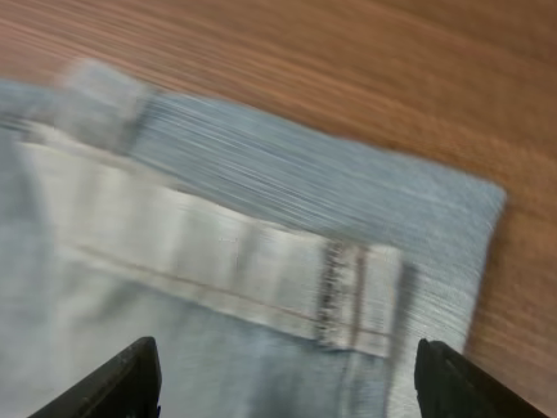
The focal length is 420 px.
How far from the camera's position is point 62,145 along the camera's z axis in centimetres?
18.7

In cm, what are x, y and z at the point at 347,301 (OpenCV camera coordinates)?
(2.7, 3.6, 16.0)

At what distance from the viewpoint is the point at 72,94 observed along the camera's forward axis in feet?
0.635

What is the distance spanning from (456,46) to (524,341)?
12.6 cm

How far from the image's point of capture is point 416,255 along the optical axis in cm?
16.2

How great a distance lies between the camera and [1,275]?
0.575 ft

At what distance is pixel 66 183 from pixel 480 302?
0.177m

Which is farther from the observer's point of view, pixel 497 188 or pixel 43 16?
pixel 43 16

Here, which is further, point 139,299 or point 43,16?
point 43,16

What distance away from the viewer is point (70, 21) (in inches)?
8.02

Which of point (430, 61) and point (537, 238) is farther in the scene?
point (430, 61)

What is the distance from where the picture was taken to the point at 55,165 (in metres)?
0.185

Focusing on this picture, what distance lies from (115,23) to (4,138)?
0.073m

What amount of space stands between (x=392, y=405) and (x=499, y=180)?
3.84 inches

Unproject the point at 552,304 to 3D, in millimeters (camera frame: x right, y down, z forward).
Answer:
(104, 36, 152)

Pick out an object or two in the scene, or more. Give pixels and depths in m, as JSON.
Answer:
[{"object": "shorts", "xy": [211, 180], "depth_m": 0.177}]

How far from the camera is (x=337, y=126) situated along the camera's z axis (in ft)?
0.583

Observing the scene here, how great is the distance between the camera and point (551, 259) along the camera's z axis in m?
0.156
